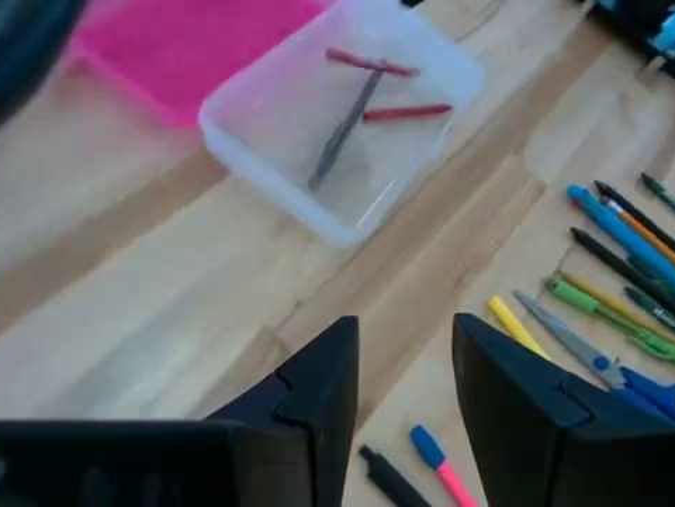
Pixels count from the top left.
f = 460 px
Q1. Should an alarm that triggers when the black pen seen at <653, 289> is left of the gripper in the camera view stay silent?
A1. yes

Q2. Which side of the frame, right or left, would you cut away to lose the grey pen seen at <341, 134> while keeping the black pen seen at <653, 289>?
A2. left

